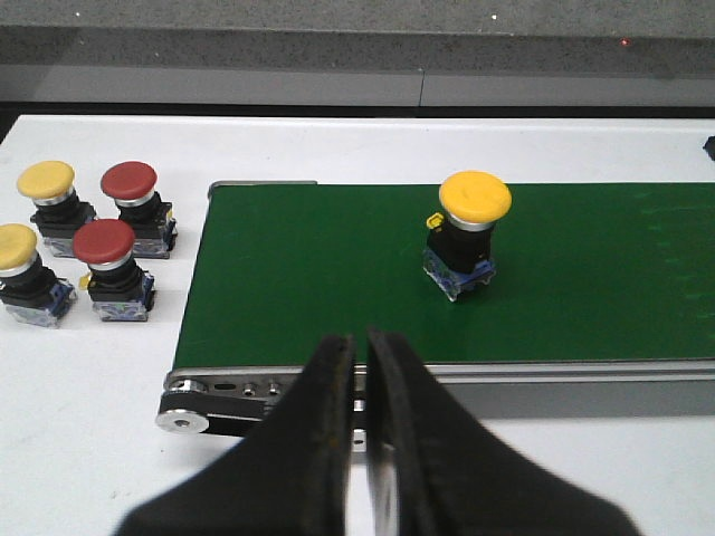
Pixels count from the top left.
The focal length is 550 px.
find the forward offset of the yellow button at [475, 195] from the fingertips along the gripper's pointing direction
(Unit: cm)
Approximately 19.6 cm.
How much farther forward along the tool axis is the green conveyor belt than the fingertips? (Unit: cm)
Something like 22.5 cm.
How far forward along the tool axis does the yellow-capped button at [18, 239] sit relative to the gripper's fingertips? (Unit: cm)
24.0 cm forward.
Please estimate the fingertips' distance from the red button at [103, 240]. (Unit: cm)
Estimated at 29.2 cm.
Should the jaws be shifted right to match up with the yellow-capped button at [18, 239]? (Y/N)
N.
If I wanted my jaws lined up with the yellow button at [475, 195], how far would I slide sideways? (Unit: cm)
6.8 cm right to line up with the yellow button at [475, 195].
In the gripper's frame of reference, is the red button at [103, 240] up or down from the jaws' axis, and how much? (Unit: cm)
The up/down move of the end effector in its own frame that lines it up with the red button at [103, 240] is 5.0 cm down.
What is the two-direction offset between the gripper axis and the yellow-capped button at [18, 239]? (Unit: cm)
The in-plane displacement from the gripper axis to the yellow-capped button at [18, 239] amounts to 21.4 cm left and 4.9 cm down.
